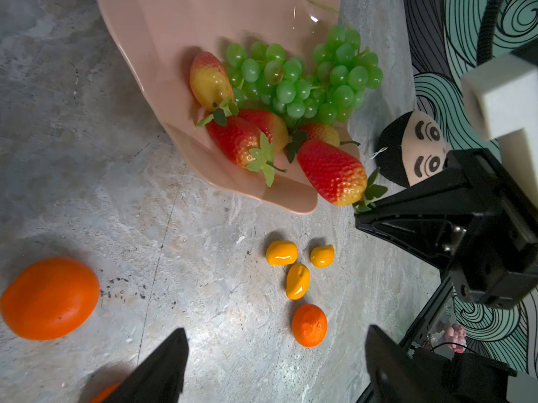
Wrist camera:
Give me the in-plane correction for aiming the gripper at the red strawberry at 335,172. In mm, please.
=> 44 to the right, 31 up
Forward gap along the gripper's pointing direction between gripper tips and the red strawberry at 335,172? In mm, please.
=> 103
